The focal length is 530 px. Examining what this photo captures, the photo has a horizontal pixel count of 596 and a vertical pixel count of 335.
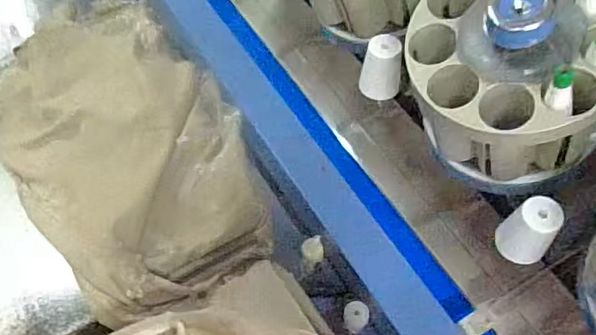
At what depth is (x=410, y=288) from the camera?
1.030 meters

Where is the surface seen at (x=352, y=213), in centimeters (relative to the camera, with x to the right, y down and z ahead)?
(11.7, 10.1, 111.4)

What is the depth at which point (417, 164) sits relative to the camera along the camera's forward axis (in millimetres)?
1183

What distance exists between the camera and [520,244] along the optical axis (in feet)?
2.072

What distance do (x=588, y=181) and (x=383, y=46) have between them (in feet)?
1.466

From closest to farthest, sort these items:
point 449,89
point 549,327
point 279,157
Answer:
1. point 449,89
2. point 549,327
3. point 279,157

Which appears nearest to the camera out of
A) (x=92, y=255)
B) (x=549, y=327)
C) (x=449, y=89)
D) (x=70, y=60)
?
(x=449, y=89)

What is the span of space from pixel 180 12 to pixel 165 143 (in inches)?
29.98

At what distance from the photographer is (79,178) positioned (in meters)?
0.796

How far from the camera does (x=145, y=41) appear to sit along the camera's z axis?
873mm

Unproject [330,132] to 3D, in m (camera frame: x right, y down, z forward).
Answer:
(0.086, -0.085, 1.376)

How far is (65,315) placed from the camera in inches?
28.23

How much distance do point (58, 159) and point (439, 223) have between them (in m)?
0.785

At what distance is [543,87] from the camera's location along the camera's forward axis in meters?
0.558

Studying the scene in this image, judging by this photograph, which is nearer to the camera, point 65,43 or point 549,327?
point 65,43

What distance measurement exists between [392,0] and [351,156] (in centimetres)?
58.1

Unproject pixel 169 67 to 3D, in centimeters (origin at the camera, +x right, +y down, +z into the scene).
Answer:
(-19.4, -14.8, 81.7)

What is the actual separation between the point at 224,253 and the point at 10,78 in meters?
0.492

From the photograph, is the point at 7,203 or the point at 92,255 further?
the point at 7,203

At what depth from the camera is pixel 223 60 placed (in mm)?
1339

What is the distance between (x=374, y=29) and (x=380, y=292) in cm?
51.7

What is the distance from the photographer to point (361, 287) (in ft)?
3.523
